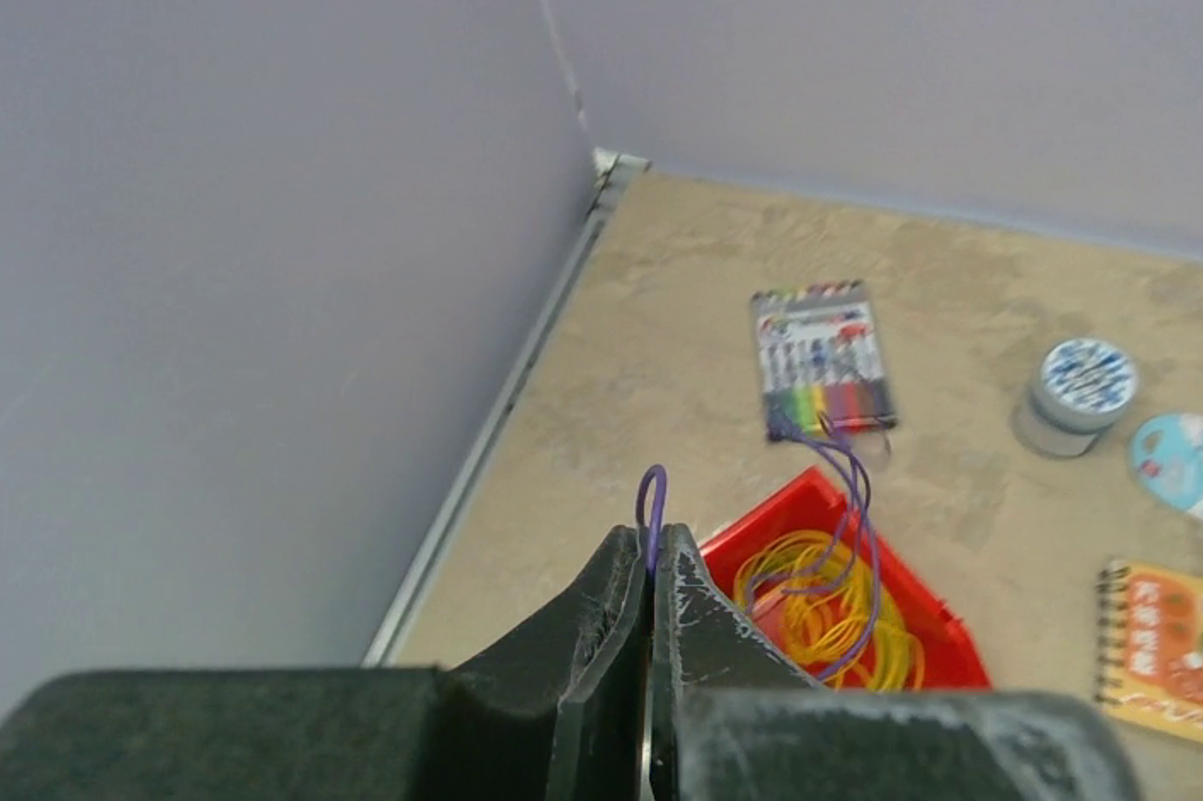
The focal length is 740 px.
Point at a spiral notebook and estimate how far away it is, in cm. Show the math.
Position in the image: (1173, 614)
Opposite edges: (1172, 734), (1174, 572)
Span in pixels = √((1174 − 1172)² + (734 − 572)²) = 162 px
Actual span ≈ 10.2 cm
Depth = focal length × actual span / span in pixels = 740 × 10.2 / 162 = 46.6 cm
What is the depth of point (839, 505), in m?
0.471
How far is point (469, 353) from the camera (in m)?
0.630
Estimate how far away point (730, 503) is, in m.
0.562
